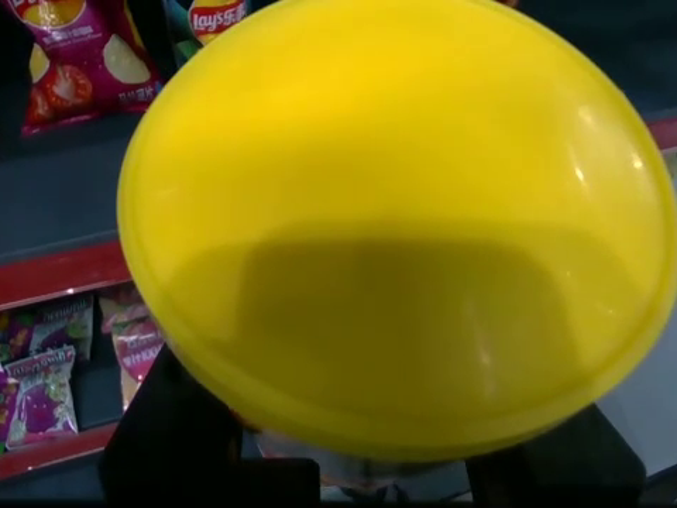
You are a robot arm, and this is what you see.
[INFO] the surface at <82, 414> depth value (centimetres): 68.9
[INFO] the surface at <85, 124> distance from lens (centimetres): 49.2
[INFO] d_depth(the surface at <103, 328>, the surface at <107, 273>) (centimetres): 37.7
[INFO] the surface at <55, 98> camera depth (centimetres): 45.8
